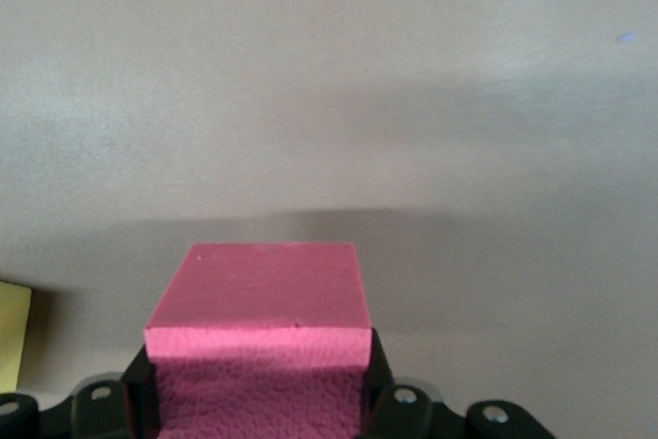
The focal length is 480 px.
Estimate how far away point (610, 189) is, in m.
0.25
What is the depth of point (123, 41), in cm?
24.0
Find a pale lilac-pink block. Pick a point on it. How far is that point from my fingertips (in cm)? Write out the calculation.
Where the fingertips would meet: pixel (265, 364), depth ≈ 16.4 cm
Pale lilac-pink block: pixel (258, 333), depth ≈ 12.9 cm
Ahead = object depth − fingertip depth = 12.9 − 16.4 = -3.5 cm
Right of the fingertips ≈ 0.0 cm
Down from the fingertips ≈ -2.2 cm
Distance = √(ahead² + right² + down²) = √((-3.5)² + 0.0² + (-2.2)²) = 4.1 cm
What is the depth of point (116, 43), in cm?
24.0
